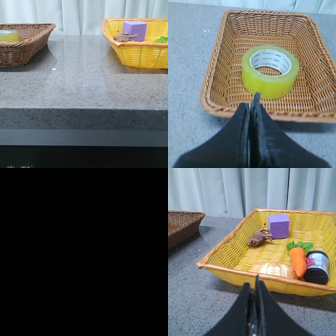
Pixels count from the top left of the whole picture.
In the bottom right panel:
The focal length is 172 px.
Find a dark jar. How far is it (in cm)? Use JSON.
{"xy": [316, 267], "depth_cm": 34.3}
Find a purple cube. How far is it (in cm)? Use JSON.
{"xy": [278, 226], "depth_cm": 54.3}
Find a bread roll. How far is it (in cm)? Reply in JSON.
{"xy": [274, 269], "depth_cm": 33.1}
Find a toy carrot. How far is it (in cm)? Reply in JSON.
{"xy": [299, 259], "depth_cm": 35.6}
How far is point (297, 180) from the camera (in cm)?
67.6
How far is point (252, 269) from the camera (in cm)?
36.2
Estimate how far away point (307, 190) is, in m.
0.70
